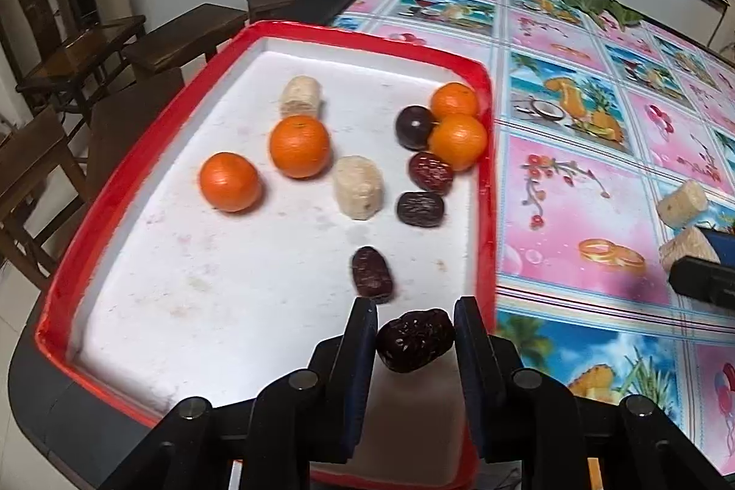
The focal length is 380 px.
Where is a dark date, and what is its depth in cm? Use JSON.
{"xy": [370, 269], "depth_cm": 17.1}
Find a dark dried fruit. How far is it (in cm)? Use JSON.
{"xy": [410, 340], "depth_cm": 11.7}
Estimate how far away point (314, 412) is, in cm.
7.1
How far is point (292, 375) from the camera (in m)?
0.079
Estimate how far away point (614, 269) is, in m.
0.217
